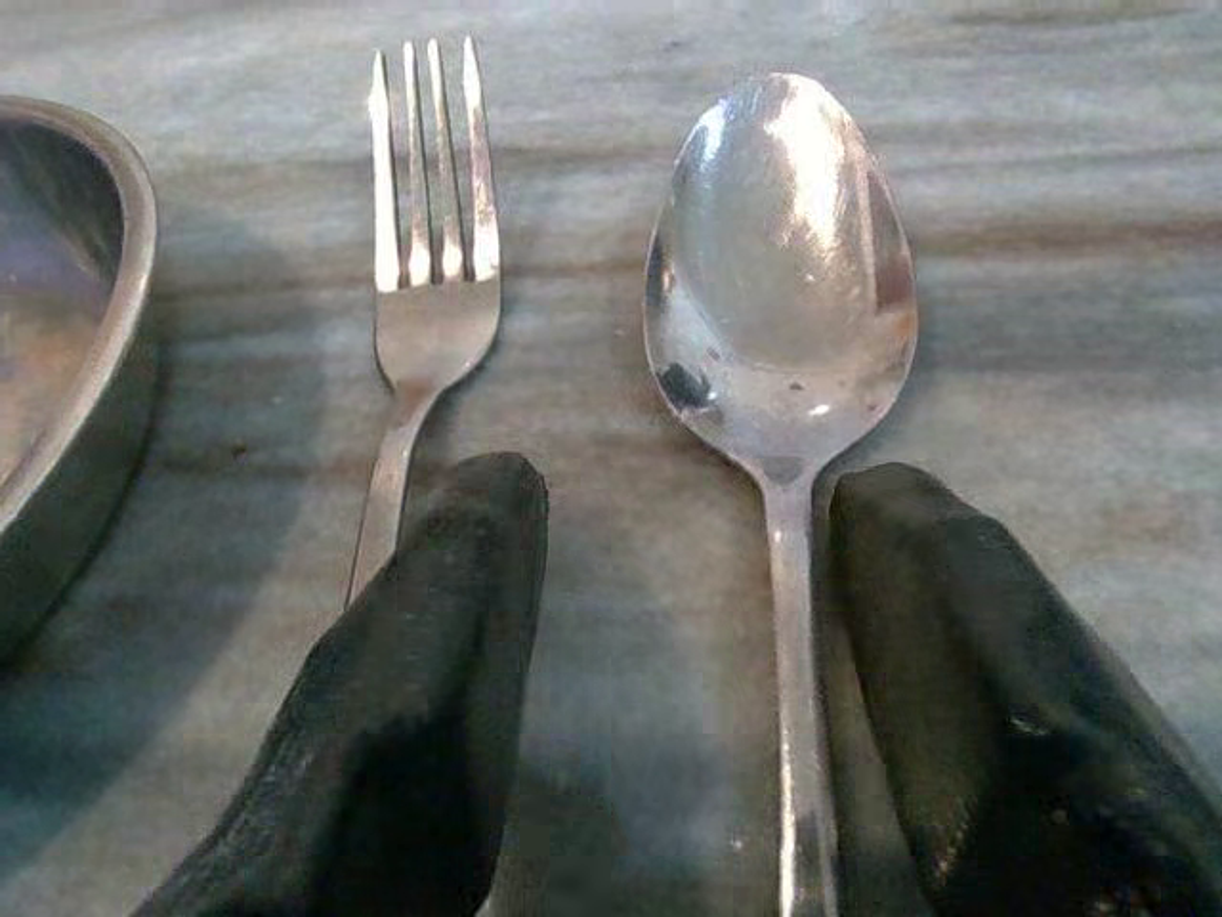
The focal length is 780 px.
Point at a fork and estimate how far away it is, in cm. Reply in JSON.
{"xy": [440, 304], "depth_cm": 12.8}
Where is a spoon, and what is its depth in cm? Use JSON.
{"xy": [778, 276], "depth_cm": 11.7}
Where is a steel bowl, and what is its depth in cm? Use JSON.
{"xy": [79, 214], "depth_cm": 13.7}
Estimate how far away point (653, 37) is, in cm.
17.1
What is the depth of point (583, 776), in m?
0.086
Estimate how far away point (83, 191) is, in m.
0.133
